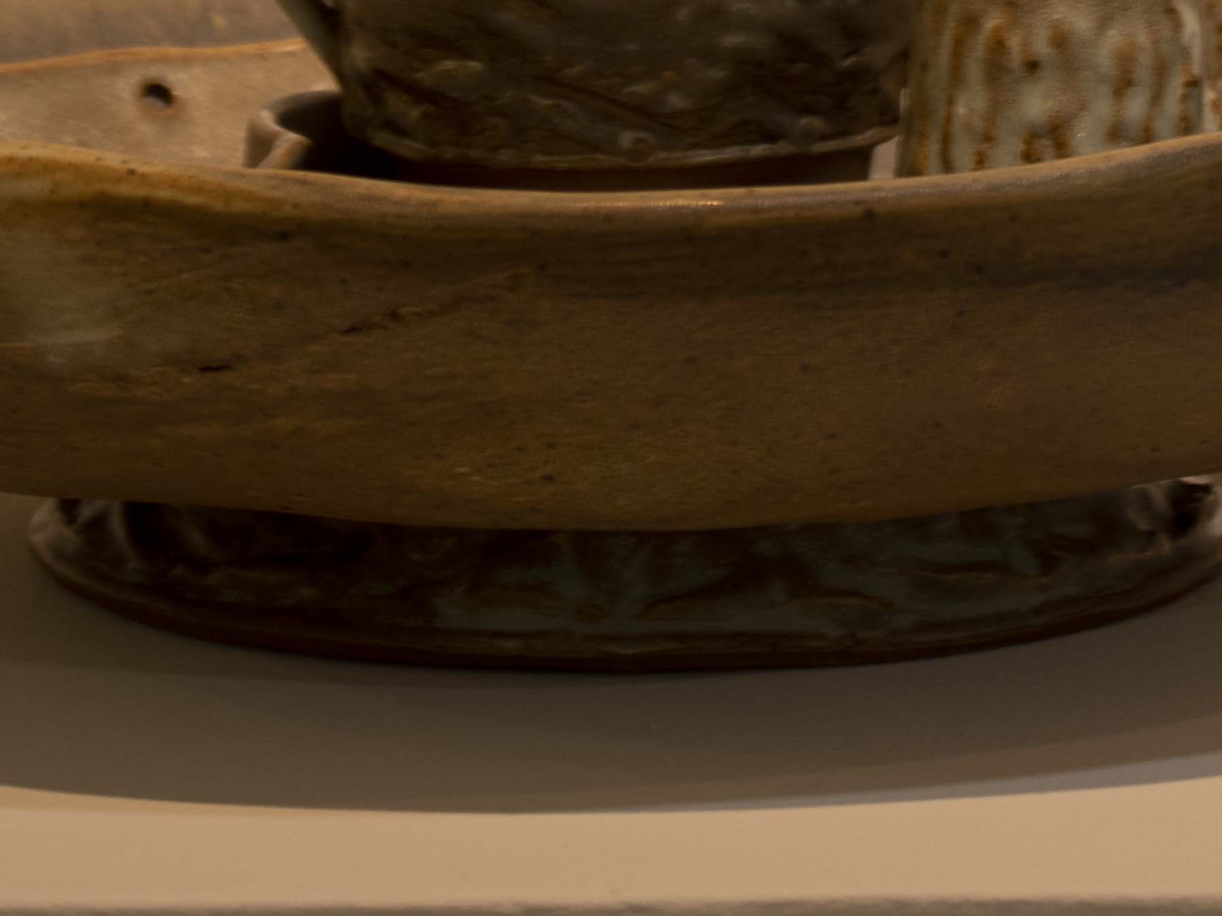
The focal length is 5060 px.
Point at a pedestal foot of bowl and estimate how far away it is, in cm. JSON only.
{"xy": [648, 577], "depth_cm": 90.2}
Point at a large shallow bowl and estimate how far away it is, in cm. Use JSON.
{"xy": [677, 301], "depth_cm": 80.3}
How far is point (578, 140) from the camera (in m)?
0.957
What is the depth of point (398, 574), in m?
0.912
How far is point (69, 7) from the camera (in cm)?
112.9
